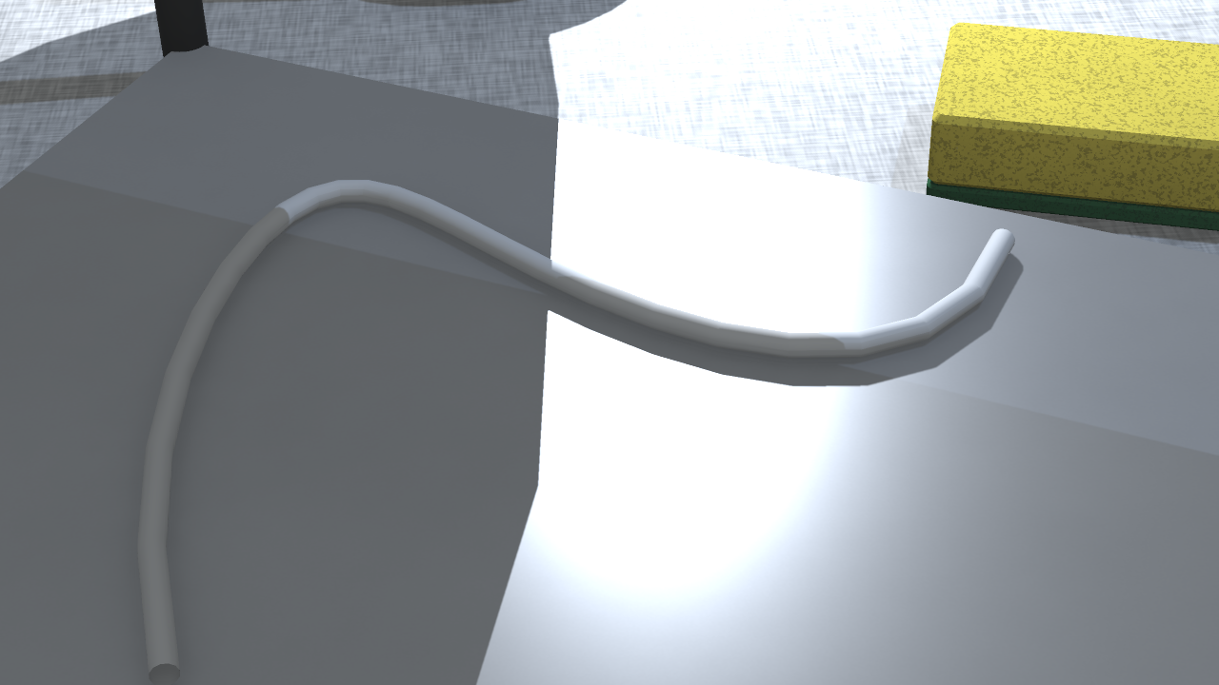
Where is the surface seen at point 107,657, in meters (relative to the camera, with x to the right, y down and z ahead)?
(-0.113, 0.071, 0.474)

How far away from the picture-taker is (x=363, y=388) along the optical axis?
21.75 inches

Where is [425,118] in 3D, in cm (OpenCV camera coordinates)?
(-5.8, -7.1, 66.6)

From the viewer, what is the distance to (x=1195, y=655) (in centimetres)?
46.8

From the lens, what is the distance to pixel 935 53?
0.724 meters

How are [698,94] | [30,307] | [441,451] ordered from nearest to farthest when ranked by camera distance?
[441,451], [30,307], [698,94]

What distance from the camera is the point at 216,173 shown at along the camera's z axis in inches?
25.24

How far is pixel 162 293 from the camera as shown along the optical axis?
1.935 feet

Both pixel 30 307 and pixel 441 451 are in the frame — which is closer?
pixel 441 451

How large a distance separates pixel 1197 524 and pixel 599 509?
0.143 m

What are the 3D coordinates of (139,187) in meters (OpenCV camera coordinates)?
(-0.141, -0.047, 0.635)

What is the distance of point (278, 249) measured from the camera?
0.607 meters

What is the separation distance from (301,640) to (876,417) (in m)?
0.159

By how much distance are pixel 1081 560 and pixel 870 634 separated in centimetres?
5.7

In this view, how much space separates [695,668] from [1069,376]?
0.146 metres

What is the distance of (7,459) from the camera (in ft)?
1.743

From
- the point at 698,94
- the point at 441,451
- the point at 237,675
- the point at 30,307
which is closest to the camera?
the point at 237,675

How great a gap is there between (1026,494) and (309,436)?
18.0 centimetres

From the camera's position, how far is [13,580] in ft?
1.623

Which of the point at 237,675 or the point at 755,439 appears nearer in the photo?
the point at 237,675

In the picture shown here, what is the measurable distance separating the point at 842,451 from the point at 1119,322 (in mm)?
96

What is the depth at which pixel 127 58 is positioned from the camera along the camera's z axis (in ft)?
2.402

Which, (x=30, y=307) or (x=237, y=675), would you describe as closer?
(x=237, y=675)
